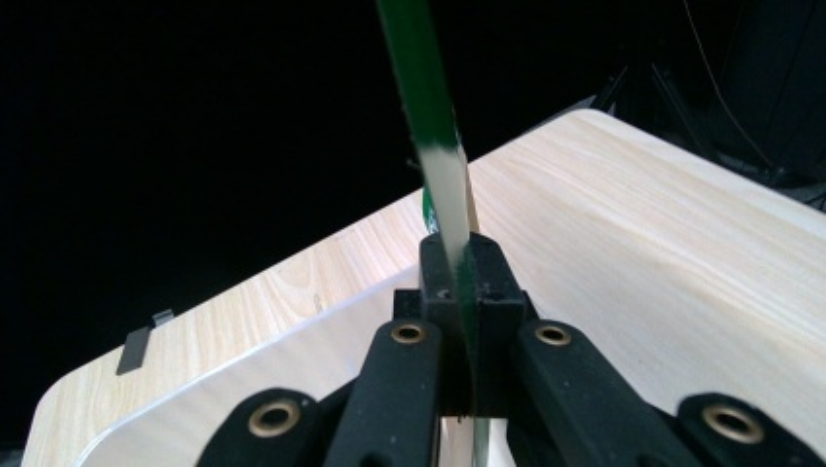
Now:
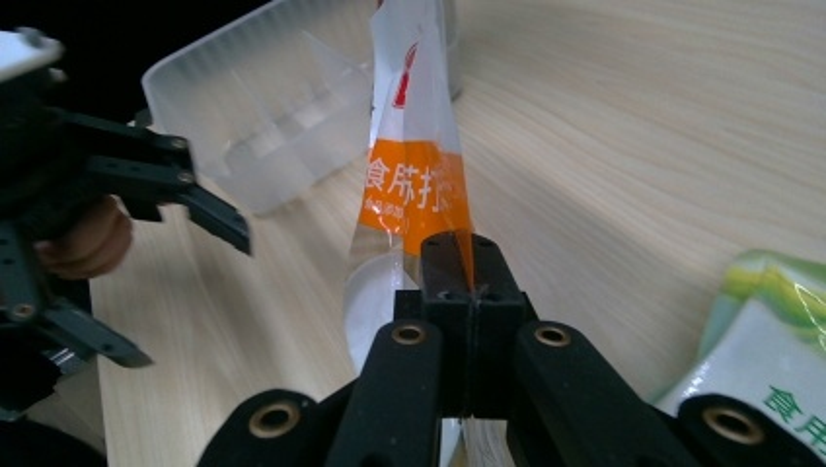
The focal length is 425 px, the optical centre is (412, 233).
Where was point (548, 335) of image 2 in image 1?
on the gripper
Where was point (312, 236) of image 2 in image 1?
out of view
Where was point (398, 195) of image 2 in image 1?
out of view
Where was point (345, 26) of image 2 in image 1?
hidden
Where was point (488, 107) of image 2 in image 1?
out of view
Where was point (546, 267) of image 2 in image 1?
out of view
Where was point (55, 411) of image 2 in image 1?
out of view
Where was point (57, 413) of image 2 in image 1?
out of view
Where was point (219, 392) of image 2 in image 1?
out of view
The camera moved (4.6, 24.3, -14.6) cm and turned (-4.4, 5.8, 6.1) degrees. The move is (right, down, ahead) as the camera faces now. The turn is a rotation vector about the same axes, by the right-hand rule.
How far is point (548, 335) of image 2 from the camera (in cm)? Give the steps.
In image 1: it moves with the camera, so can't triangulate
Depth ≈ 7.1 cm
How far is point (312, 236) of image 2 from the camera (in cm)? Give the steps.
In image 1: out of view, so can't triangulate
Depth ≈ 31.2 cm
